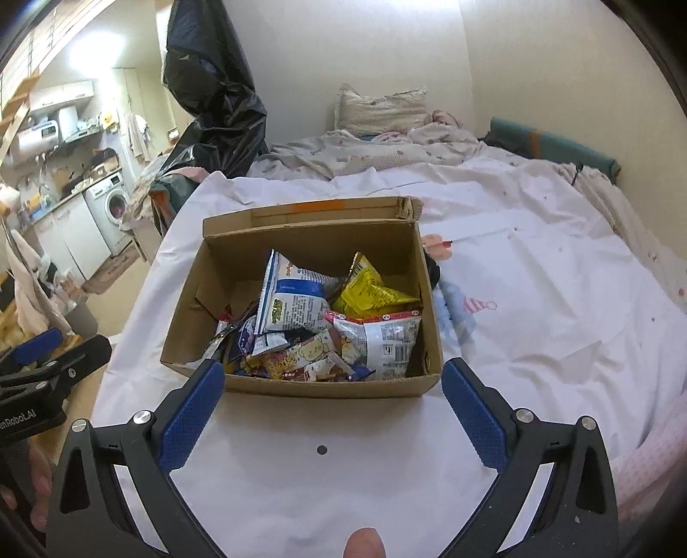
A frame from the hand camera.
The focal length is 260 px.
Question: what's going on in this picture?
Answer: a gripper with blue pads is held over a white sheet in front of an open cardboard box full of snack-style packets, with a washing machine and counter off in the background to the left.

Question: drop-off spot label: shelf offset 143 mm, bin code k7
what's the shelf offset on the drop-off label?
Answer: the shelf offset is 143 mm.

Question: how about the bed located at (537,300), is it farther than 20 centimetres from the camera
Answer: Yep.

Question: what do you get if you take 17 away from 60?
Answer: 60 minus 17 is 43.

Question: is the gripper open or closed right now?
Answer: it's open, with the two blue-padded fingers spread wide apart.

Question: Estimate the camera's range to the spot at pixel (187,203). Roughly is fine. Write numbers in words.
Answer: Fifty-seven centimetres.

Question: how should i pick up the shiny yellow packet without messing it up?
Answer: pinch it gently by a crinkled edge and lift slowly so you don't crush or tear it.

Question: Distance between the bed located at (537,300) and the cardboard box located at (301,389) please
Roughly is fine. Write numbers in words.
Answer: Thirty-four centimetres.

